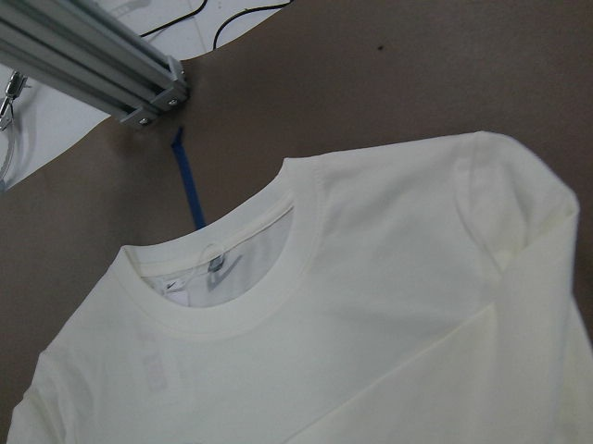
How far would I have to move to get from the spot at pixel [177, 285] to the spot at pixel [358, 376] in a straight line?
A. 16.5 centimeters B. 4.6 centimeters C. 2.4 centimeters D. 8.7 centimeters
A.
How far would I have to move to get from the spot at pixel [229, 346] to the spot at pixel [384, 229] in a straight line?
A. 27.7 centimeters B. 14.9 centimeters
B.
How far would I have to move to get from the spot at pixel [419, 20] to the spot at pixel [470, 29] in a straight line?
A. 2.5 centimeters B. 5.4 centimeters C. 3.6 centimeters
C.
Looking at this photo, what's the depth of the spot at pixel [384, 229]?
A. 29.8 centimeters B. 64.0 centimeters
A.
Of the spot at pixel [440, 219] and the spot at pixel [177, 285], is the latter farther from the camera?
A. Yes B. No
A.
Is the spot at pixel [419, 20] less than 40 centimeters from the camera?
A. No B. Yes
B.
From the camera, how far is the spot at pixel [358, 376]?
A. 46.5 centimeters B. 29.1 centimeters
B.
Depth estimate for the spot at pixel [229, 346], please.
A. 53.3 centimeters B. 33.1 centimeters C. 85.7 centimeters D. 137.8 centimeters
B.
